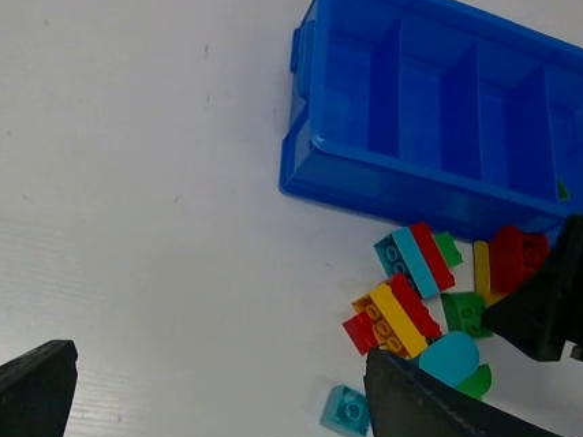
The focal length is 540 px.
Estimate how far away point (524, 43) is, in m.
0.511
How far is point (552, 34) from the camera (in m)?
0.657
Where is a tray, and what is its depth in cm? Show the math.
Pixel: (456, 116)
Endpoints: (445, 228), (497, 18)
Apparent size = sqrt((497 - 445)**2 + (228 - 18)**2) = 216 px
Physical size ~ 20.3 cm
Depth = focal length * physical size / apparent size = 540 * 20.3 / 216 = 50.8 cm
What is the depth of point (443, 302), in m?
0.490
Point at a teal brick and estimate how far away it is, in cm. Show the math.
Pixel: (346, 411)
Endpoints: (341, 433), (356, 389)
Apparent size = sqrt((356 - 341)**2 + (433 - 389)**2) = 46 px
Physical size ~ 3.6 cm
Depth = focal length * physical size / apparent size = 540 * 3.6 / 46 = 42.3 cm
